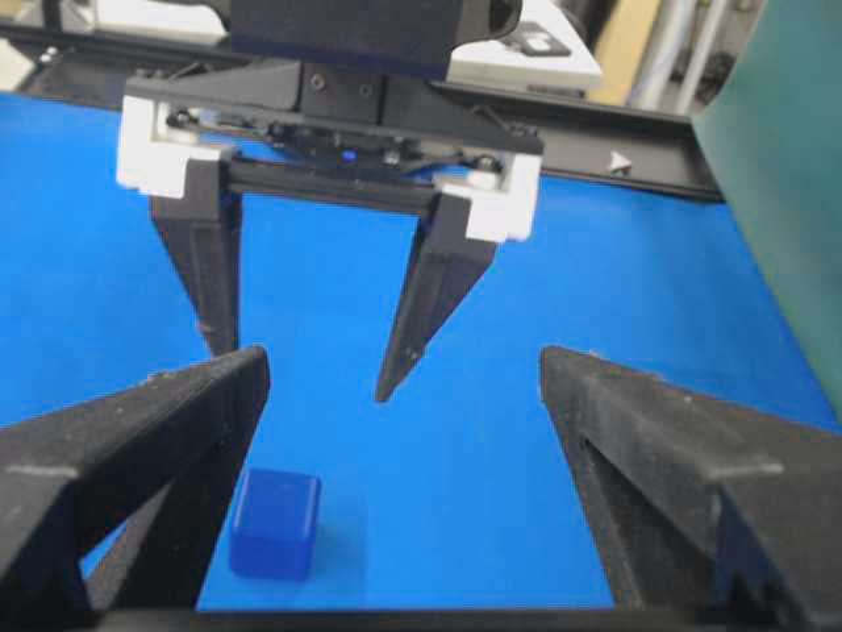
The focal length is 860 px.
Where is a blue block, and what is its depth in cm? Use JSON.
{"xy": [276, 510], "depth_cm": 41.3}
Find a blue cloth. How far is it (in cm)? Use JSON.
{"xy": [451, 510], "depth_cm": 48.3}
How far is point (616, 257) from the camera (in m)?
0.72
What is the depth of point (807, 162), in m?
0.72
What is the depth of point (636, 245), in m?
0.74
